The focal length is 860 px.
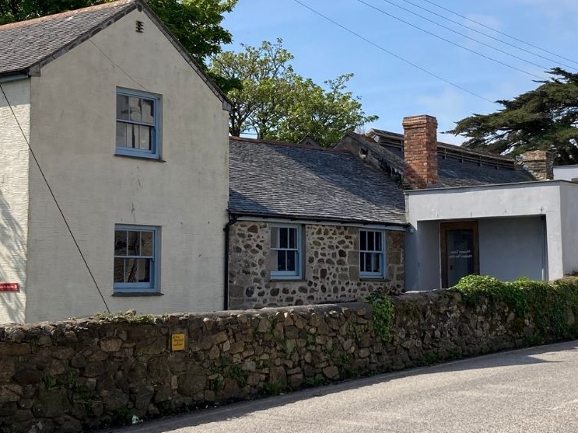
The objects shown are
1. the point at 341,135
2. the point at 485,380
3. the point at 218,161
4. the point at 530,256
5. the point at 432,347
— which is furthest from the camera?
the point at 341,135

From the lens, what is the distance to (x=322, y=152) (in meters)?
28.9

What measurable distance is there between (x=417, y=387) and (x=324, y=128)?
132ft

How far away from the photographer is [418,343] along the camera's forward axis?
52.3ft

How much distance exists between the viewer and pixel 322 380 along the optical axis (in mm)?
13905

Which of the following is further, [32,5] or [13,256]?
[32,5]

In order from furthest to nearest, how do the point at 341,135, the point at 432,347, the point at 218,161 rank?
1. the point at 341,135
2. the point at 218,161
3. the point at 432,347

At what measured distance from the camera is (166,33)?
19.5 meters

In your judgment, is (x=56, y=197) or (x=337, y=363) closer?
(x=337, y=363)

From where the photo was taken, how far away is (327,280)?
22654 mm

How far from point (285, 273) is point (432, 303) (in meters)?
6.02

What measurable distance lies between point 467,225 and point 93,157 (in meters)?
12.1

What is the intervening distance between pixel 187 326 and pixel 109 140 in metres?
7.09

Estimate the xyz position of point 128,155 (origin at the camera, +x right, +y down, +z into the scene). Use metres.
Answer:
(-3.39, -1.28, 18.32)

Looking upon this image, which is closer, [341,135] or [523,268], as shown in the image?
[523,268]

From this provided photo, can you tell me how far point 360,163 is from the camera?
96.0 ft

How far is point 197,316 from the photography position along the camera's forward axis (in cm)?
1233

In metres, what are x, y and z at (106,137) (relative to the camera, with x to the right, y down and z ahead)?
(-3.80, -1.65, 18.00)

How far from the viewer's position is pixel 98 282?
17556 millimetres

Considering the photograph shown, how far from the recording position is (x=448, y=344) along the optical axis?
54.5 feet

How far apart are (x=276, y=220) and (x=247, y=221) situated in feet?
3.10

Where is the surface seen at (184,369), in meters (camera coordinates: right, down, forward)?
(-1.45, 2.13, 11.96)

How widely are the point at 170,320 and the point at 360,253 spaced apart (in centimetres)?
1254
